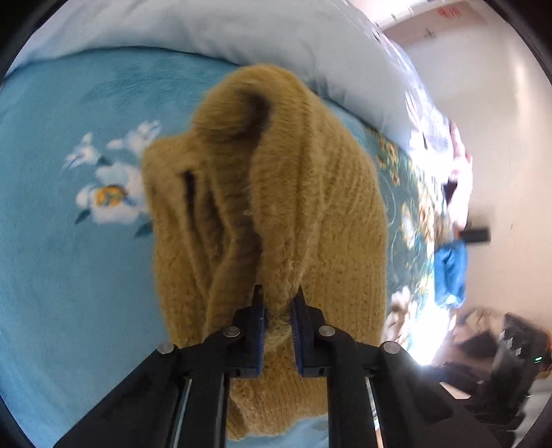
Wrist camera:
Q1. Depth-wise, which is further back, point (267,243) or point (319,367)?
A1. Point (267,243), it's more distant.

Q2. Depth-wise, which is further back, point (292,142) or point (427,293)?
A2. Point (427,293), it's more distant.

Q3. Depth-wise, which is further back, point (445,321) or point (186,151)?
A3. Point (445,321), it's more distant.

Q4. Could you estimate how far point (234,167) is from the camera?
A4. Approximately 4.8 in.

